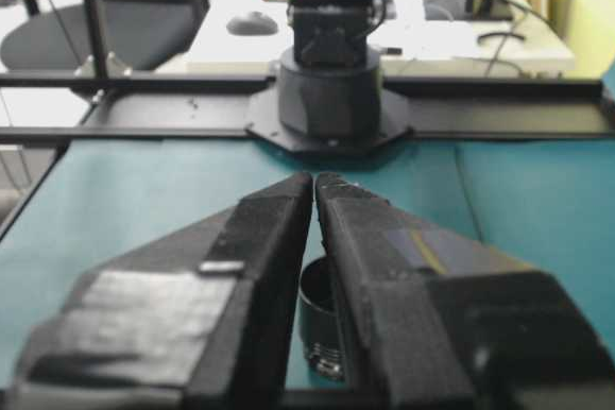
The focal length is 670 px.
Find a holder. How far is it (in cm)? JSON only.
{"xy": [318, 308], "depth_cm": 43.9}
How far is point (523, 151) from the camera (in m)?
0.82
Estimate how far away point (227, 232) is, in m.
0.08
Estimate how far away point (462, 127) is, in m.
0.87
